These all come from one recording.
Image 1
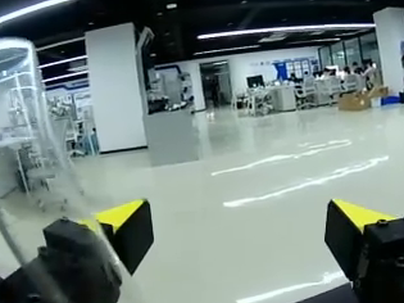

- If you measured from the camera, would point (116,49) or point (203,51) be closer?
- Point (116,49) is nearer.
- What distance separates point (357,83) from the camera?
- 5.05 m.
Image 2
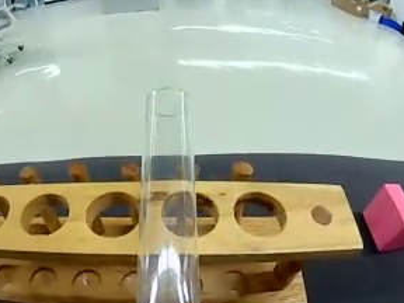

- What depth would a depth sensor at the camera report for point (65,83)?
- That's 1.96 m.
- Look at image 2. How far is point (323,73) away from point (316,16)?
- Estimated: 2.16 m.
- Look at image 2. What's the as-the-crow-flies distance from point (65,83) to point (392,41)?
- About 4.71 m apart.
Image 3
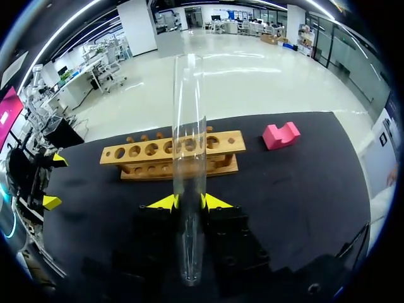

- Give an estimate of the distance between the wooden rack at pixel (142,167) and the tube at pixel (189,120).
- Estimated: 0.20 m.
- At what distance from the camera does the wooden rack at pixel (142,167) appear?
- 0.26 m.
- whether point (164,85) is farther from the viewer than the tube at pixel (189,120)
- yep
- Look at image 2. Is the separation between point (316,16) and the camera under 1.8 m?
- nope
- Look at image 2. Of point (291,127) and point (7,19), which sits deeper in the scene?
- I'd go with point (7,19).
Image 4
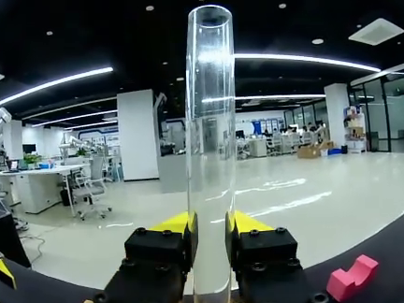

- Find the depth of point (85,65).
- Approximately 3.32 m.
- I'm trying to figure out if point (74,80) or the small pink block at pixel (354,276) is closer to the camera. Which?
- I'd say the small pink block at pixel (354,276).
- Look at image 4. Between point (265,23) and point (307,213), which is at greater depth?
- Looks like point (265,23).
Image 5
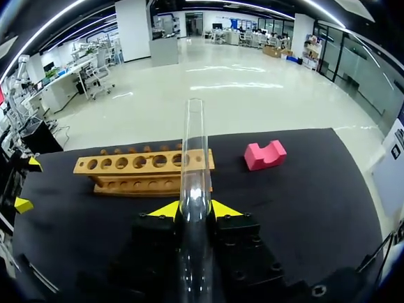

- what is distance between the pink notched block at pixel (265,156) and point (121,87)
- Close to 3.05 m.
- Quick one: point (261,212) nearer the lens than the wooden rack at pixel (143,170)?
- nope
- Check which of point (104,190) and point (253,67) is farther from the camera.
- Point (253,67), it's more distant.
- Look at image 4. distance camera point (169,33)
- Roughly 3.03 m.
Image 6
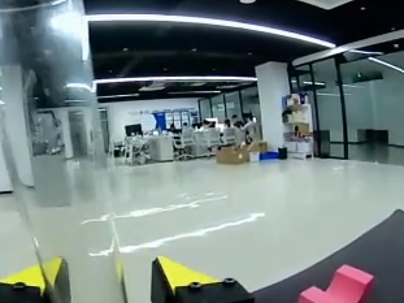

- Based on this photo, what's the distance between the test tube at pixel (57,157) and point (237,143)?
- Around 6.11 m, point to point.
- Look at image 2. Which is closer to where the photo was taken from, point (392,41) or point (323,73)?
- Point (323,73), I think.
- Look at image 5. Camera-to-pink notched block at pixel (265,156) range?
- The pink notched block at pixel (265,156) sits about 0.28 m away.
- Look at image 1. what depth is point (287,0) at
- 4.40 m.
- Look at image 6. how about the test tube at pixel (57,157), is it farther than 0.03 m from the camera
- yep
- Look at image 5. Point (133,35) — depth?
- 3.13 m, roughly.
